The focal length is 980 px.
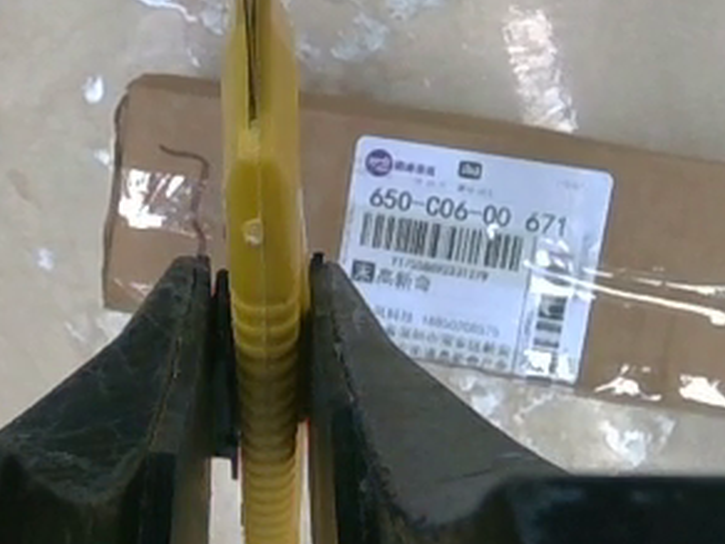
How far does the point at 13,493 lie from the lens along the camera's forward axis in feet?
0.134

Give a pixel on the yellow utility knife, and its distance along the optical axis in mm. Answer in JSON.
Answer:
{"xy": [261, 137], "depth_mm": 95}

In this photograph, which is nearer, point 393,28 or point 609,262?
point 609,262

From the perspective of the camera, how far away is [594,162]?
0.290 m

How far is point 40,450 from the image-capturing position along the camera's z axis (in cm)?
7.8

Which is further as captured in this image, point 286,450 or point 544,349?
point 544,349

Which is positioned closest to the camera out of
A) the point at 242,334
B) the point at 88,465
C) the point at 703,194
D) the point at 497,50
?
the point at 88,465

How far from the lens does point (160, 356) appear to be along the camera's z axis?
0.103 metres

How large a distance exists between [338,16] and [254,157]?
10.82 inches

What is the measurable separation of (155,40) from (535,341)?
18.1 centimetres

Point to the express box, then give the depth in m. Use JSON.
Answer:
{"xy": [698, 262], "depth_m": 0.293}

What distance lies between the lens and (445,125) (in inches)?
11.71

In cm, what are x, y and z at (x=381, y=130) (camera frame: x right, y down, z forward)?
(0.5, -4.3, 29.2)

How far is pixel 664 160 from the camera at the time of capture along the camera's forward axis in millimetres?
289

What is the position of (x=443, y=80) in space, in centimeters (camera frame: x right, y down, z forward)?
(2.9, -7.0, 35.7)

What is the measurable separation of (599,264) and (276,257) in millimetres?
206

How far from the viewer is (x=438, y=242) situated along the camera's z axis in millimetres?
297

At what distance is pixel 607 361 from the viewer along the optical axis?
0.301 m

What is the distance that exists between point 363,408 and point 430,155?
0.208 m
